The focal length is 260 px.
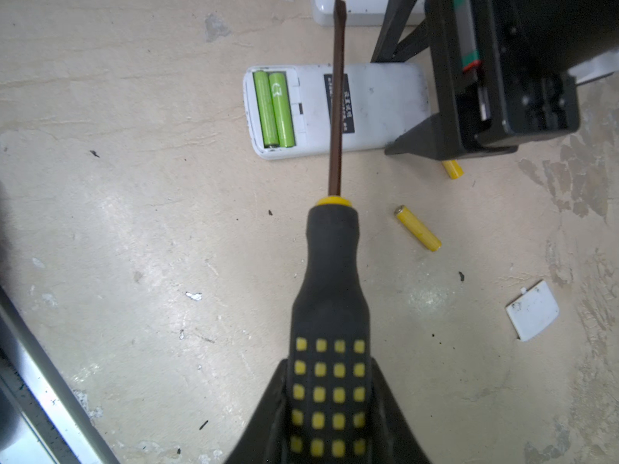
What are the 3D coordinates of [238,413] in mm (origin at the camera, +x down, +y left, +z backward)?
(114, 47, -181)

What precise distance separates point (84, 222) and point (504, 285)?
0.315 meters

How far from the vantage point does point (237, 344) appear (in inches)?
7.13

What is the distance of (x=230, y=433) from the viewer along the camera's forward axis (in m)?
0.180

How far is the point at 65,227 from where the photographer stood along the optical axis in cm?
16.5

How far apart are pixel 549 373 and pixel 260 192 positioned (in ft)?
0.977

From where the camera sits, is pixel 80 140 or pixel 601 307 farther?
pixel 601 307

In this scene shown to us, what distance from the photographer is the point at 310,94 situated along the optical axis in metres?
0.172

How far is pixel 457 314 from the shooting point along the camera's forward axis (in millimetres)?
211

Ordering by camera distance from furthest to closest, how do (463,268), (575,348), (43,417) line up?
1. (575,348)
2. (463,268)
3. (43,417)

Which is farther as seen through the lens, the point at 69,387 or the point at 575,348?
the point at 575,348

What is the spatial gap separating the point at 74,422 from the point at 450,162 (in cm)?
30.0

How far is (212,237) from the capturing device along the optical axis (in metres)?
0.179

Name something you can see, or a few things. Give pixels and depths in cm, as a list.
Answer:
- remote (378, 108): 18.0 cm

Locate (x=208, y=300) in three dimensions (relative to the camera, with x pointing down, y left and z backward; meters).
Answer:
(0.042, 0.066, -0.178)

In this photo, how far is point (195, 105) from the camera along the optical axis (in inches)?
7.00

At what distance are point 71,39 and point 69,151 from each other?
0.064 metres

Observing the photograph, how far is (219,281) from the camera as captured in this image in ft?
0.588
